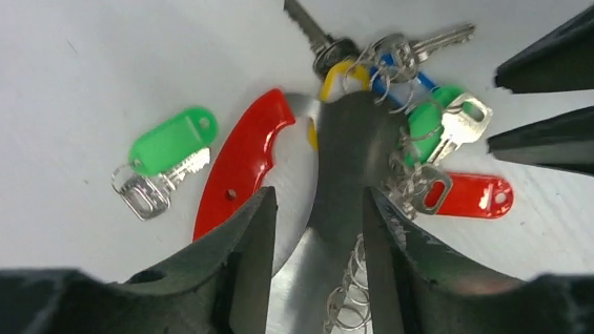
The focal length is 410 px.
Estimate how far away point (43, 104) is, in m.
0.214
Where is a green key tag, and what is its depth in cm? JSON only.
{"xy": [189, 131], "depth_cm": 20.8}
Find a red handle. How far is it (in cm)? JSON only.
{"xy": [241, 166], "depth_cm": 20.9}
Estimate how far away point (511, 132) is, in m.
0.122
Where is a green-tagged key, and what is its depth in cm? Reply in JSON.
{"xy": [426, 117], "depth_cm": 20.1}
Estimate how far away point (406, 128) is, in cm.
20.3
